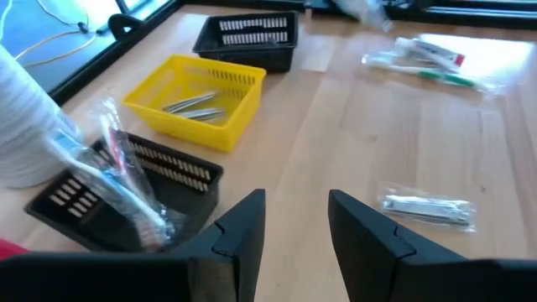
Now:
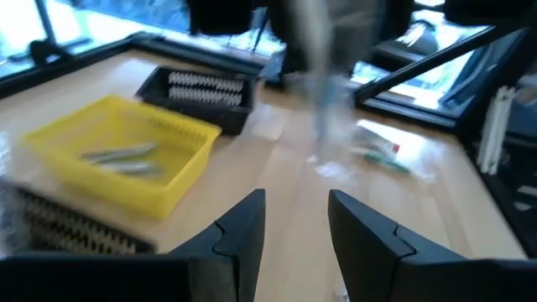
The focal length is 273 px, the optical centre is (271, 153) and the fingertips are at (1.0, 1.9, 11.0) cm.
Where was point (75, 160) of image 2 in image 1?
[160, 112]
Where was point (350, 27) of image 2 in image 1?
out of view
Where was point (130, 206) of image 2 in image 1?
[203, 143]
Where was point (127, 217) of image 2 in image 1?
[204, 151]
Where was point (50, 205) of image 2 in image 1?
[149, 148]
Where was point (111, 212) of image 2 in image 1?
[191, 149]
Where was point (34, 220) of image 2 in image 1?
[142, 158]
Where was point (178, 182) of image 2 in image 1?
[235, 122]
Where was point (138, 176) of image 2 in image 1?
[206, 119]
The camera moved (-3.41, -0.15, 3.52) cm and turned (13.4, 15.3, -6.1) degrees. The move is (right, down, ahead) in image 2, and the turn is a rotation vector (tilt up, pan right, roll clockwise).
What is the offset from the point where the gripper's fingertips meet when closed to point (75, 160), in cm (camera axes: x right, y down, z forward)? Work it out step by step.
In image 1: (160, 112)
Lens distortion: small, but the parallax is too slight for a reliable depth
Depth ≈ 23.7 cm
Right of the camera ≈ -17.2 cm
Down from the camera ≈ 0.6 cm
Offset = (right, down, depth) − fingertips = (-17.2, 0.6, 23.7) − (1.0, 1.9, 11.0) = (-18.2, -1.3, 12.7) cm
Between the fingers? no
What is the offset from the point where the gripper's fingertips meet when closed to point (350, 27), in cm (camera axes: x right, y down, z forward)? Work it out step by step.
In image 1: out of view, so can't triangulate
Depth ≈ 9.6 cm
Right of the camera = (x − centre x) × depth / focal length = (350 − 271) × 9.6 / 273 = 2.8 cm
Down from the camera = (y − centre y) × depth / focal length = (27 − 153) × 9.6 / 273 = -4.4 cm
Offset = (right, down, depth) − fingertips = (2.8, -4.4, 9.6) − (1.0, 1.9, 11.0) = (1.8, -6.3, -1.4) cm
Between the fingers? no
